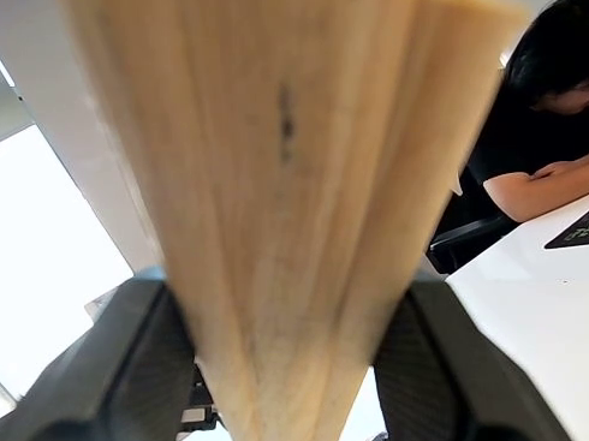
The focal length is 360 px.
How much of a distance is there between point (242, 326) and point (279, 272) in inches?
0.67

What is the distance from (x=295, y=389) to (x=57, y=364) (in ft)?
0.179

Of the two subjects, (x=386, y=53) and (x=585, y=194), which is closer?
(x=386, y=53)

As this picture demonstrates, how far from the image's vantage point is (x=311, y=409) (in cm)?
9.6

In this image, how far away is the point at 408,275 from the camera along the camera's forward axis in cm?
6.8

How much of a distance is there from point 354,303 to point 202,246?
0.030 metres

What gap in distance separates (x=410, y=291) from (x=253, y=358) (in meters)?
0.037

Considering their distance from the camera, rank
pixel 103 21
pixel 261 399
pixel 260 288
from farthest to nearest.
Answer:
pixel 261 399 → pixel 260 288 → pixel 103 21

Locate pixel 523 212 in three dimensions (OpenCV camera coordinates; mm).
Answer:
(552, -17, 928)

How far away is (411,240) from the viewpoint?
6.3 cm

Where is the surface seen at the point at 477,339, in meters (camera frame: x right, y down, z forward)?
(0.031, 0.020, 0.063)

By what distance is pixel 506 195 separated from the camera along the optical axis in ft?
3.117

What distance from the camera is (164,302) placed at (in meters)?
0.068

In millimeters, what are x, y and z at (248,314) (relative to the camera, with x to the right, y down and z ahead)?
(-9, 19, 71)

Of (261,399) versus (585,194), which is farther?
(585,194)

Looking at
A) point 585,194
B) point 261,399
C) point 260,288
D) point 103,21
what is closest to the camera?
point 103,21

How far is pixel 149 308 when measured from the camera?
6.5 centimetres

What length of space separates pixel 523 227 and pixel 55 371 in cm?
102.7

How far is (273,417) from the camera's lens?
0.099 metres

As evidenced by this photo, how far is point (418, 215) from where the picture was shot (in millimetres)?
61

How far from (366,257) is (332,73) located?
0.030 m

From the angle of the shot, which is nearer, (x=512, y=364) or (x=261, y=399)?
(x=512, y=364)

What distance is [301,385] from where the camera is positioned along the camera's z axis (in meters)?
0.087
